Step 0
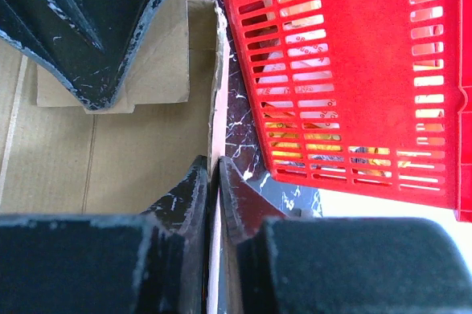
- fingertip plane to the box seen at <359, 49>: 175 millimetres
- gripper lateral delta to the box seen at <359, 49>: Right: 143 millimetres
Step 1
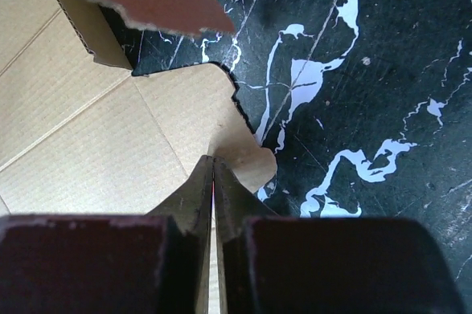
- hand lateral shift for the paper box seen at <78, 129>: Left: 80 millimetres
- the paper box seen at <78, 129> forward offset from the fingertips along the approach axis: 36 millimetres
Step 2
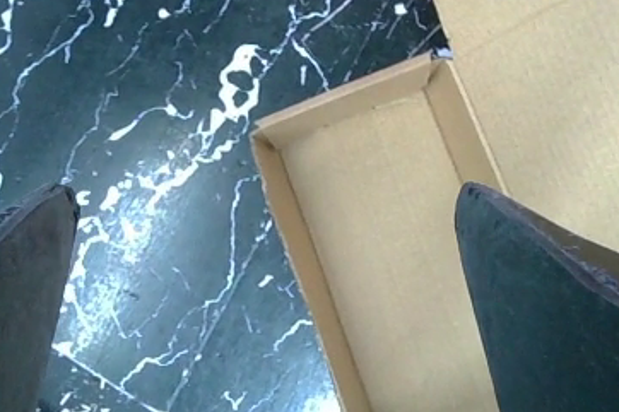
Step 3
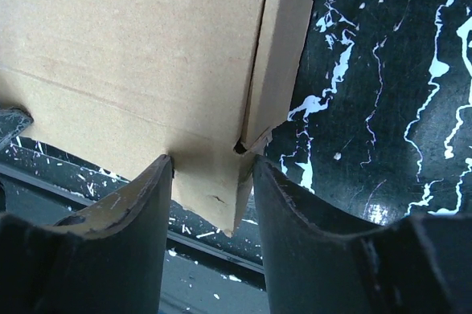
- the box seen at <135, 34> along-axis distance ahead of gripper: 39 millimetres
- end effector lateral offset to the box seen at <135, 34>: Left: 35 millimetres
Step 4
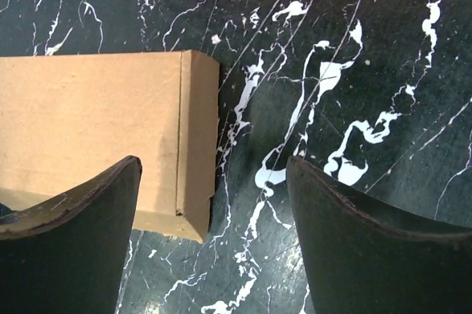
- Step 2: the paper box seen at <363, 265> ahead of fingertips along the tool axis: 86 millimetres
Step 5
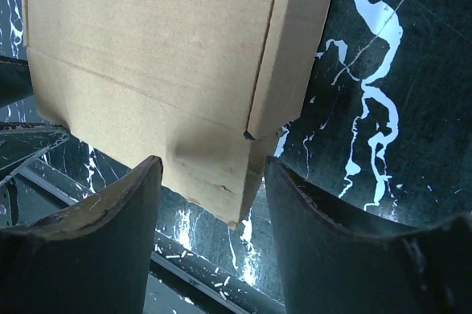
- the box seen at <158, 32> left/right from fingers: Left: 25 millimetres
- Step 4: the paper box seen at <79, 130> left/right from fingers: Left: 85 millimetres
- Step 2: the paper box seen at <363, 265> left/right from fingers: Right: 48 millimetres
